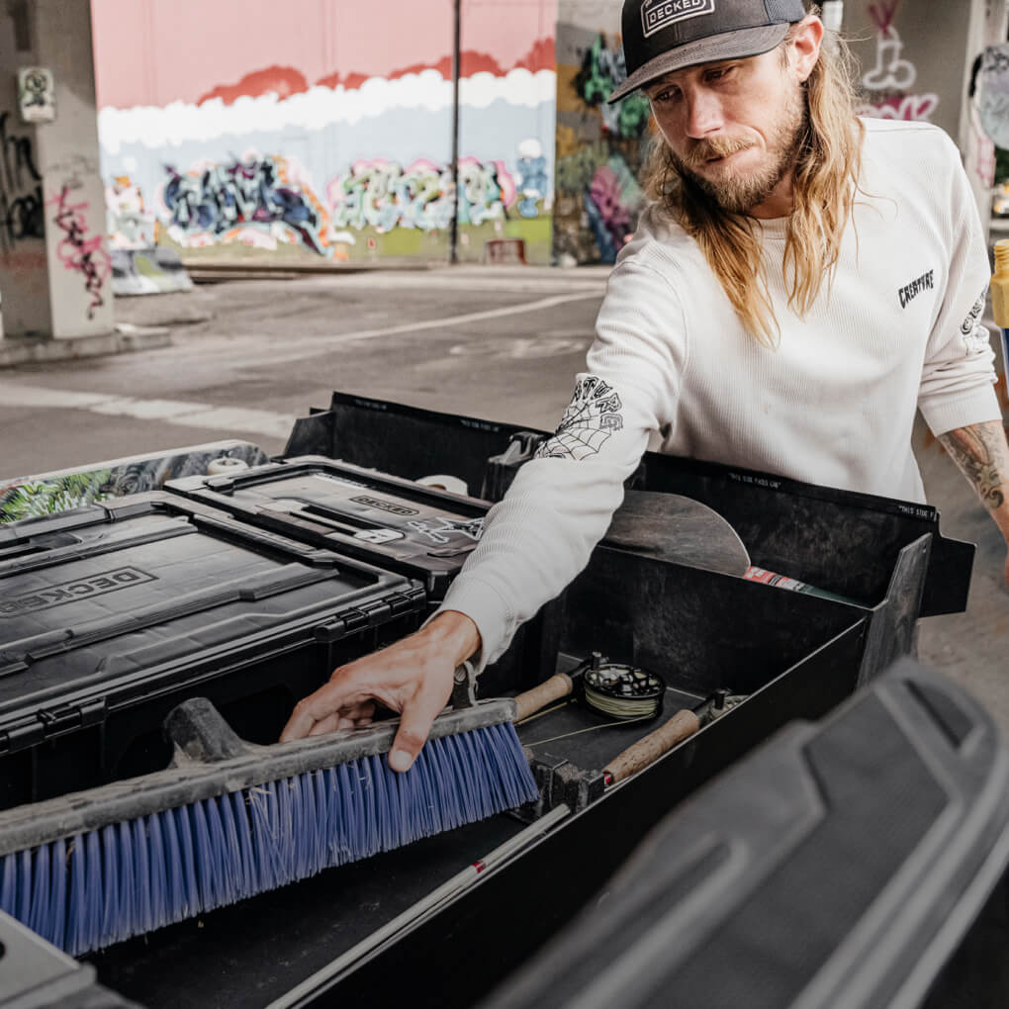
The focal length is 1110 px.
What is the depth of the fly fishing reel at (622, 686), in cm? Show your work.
Endpoints: (579, 687), (666, 687)
Physical span ≈ 14.3 cm
Apparent span = 666 − 579 = 87 px
Depth = focal length × physical span / apparent span = 1110 × 14.3 / 87 = 182.4 cm
